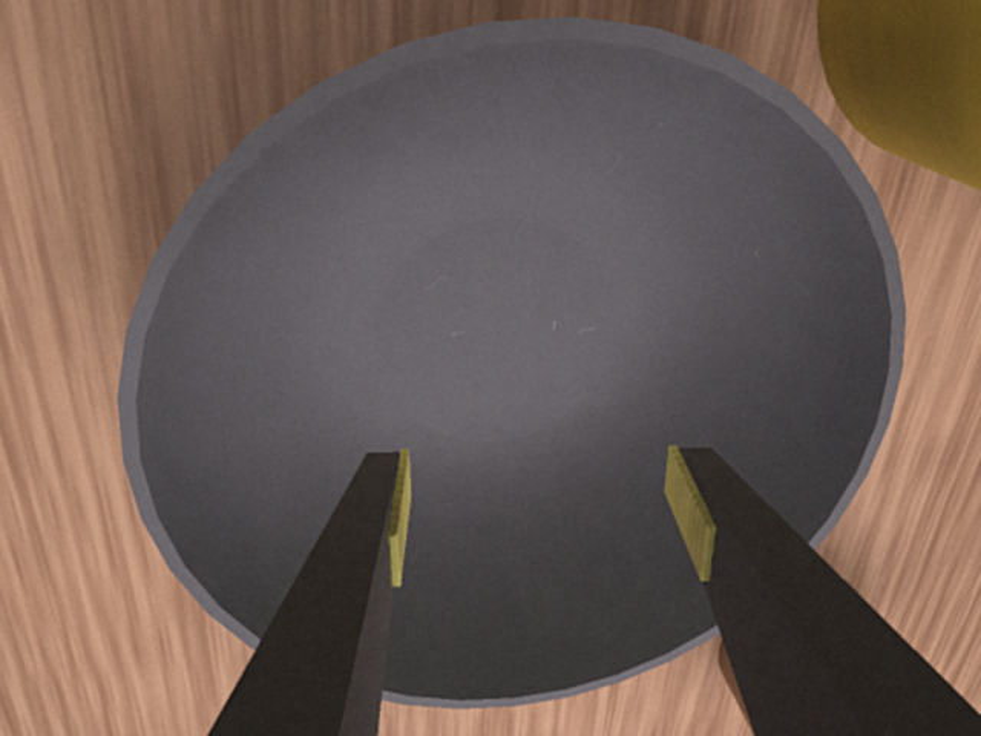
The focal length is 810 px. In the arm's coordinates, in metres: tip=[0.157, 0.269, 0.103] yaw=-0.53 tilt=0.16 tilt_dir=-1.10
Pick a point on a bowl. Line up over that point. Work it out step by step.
Bowl: at (512, 344)
Spot straight below the gripper: (470, 283)
Offset right in the picture ≈ 0.011 m
Offset up in the picture ≈ -0.017 m
Picture right, in the arm's axes = (cos(yaw), sin(yaw)) = (cos(-0.53), sin(-0.53)) = (0.863, -0.506)
Picture up, in the arm's axes = (-sin(yaw), cos(yaw)) = (0.506, 0.863)
Move = offset right × picture right + offset up × picture up = 0.011 × (0.863, -0.506) + (-0.017) × (0.506, 0.863) = (0.001, -0.020) m
Target = tip + move = (0.157, 0.269) + (0.001, -0.020) = (0.158, 0.249) m
Length of the move = √(0.001² + (-0.020)²) = 0.02002 m
Lined up before moving (within 0.02 m)? 0.02002 ≥ 0.02, so no
